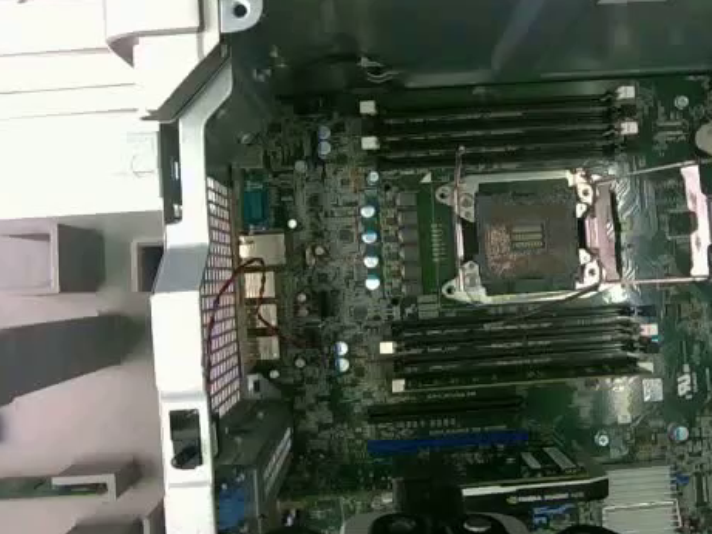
The actual distance between the spot at pixel [167, 81] and the mobo socket @ [522, 235] is close to 9 inches.
Between the spot at pixel [360, 182] and the spot at pixel [167, 81], the more distant from the lens is the spot at pixel [360, 182].
From the viewpoint of this photo, the spot at pixel [0, 236] is 15 inches away.
Between the spot at pixel [650, 28] and the spot at pixel [44, 432], the one that lies farther from the camera is the spot at pixel [44, 432].
The z-distance from the camera to the mobo socket @ [522, 235] is 14 inches.
The estimated depth of the spot at pixel [536, 434] from the camera is 14 inches.
Measured from the camera, the spot at pixel [624, 395] is 14 inches away.
